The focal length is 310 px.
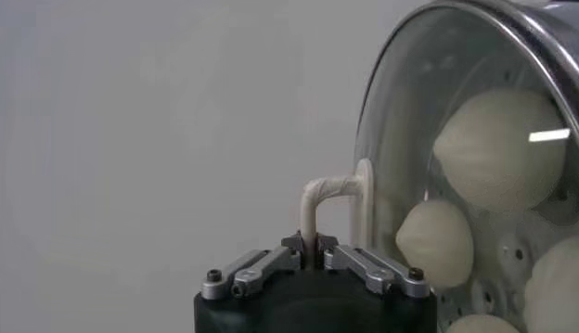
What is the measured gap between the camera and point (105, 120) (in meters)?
0.476

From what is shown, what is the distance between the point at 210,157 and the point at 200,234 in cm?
12.3

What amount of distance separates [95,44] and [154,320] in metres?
0.445

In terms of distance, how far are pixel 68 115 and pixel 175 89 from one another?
0.175 m

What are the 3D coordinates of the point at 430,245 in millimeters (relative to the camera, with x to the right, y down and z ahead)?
(112, 63, 240)

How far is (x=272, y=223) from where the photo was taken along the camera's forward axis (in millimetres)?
485

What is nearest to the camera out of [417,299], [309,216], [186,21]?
[417,299]

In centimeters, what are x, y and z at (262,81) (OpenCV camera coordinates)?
(-4.3, -13.2, 47.6)

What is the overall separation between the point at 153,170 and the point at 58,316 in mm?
279

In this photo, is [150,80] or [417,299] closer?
[417,299]

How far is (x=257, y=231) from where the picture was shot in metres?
0.485

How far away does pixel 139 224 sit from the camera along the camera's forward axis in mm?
478

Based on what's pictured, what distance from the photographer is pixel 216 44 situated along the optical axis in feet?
1.547

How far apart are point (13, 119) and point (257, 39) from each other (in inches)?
15.69

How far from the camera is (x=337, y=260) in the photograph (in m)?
0.190

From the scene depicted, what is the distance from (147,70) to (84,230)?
0.884ft

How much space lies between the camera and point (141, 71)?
18.51 inches

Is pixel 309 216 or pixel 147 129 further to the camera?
pixel 147 129

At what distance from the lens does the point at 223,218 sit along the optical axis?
483 mm

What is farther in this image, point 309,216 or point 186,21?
point 186,21

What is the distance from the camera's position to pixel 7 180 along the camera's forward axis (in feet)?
1.545

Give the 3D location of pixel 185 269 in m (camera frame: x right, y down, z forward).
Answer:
(-0.167, 0.164, 0.484)

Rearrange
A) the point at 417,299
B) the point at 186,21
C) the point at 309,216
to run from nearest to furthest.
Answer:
the point at 417,299 → the point at 309,216 → the point at 186,21
